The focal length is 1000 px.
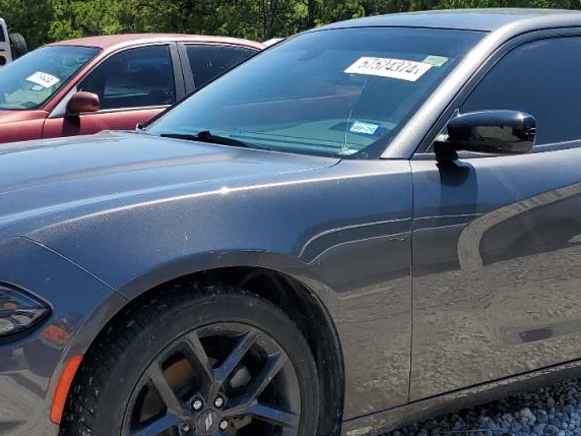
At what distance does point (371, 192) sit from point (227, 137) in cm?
75

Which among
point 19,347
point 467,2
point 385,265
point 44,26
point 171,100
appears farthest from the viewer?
point 44,26

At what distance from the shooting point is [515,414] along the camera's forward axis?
13.5ft

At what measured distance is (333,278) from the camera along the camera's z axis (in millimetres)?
3060

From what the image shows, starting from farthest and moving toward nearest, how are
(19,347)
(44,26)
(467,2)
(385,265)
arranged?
(44,26), (467,2), (385,265), (19,347)

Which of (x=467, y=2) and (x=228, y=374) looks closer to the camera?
(x=228, y=374)

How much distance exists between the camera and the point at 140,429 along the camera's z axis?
2792mm

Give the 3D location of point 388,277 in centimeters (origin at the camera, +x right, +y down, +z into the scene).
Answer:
(31, 19, 317)

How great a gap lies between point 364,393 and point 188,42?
17.2 feet

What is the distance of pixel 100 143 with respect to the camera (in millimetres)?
3683

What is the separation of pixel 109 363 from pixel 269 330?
1.66 ft

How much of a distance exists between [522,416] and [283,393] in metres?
1.48

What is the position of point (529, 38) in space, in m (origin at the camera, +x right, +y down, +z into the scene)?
(0.90, -0.67, 3.78)

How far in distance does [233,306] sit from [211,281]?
11cm

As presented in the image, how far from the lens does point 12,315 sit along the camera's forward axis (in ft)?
8.61

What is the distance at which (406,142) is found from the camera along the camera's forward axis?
3.35m

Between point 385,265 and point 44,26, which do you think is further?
point 44,26

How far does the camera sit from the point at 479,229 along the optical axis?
3.36 m

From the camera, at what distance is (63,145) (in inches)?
144

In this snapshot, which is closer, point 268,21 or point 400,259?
point 400,259

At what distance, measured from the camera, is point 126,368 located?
2.70 m

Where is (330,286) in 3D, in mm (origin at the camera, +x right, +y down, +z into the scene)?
(123, 209, 3057)

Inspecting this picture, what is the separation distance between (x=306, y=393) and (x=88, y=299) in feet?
2.57
